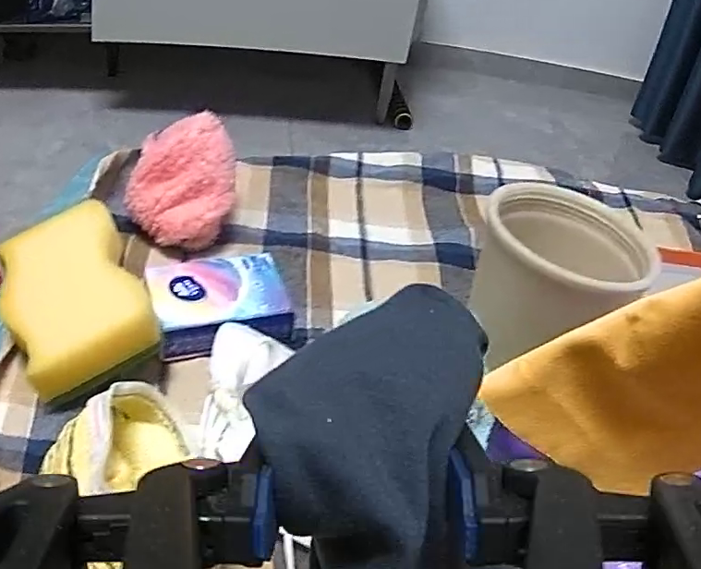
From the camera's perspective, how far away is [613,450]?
0.205 metres

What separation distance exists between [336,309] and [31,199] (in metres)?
0.897

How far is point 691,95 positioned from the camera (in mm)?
1469

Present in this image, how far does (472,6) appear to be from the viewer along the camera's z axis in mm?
1677

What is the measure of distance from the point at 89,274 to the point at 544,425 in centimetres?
22.8

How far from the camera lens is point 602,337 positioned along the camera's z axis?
0.190 metres

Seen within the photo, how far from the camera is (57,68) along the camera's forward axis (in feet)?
4.815

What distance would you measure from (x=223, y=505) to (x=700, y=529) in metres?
0.071

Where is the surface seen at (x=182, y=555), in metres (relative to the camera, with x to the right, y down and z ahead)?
(-0.020, 0.033, 0.077)

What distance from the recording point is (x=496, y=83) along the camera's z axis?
176.7 centimetres

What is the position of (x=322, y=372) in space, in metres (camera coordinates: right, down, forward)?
(-0.005, 0.017, 0.133)

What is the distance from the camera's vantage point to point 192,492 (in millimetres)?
95

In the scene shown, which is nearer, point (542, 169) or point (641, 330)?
point (641, 330)

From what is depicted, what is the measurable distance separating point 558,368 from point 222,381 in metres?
0.153

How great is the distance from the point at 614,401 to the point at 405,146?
49.93 inches

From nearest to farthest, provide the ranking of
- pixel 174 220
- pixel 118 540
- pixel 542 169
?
pixel 118 540, pixel 174 220, pixel 542 169

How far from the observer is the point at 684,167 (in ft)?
5.209

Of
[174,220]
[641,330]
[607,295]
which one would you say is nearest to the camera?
[641,330]

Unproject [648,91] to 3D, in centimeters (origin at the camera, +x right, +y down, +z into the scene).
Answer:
(78.9, -51.0, 165.3)

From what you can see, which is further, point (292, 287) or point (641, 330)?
point (292, 287)

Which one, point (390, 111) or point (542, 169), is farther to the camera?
point (390, 111)

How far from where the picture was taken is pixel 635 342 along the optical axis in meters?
0.183

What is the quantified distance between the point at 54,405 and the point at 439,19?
1626 mm
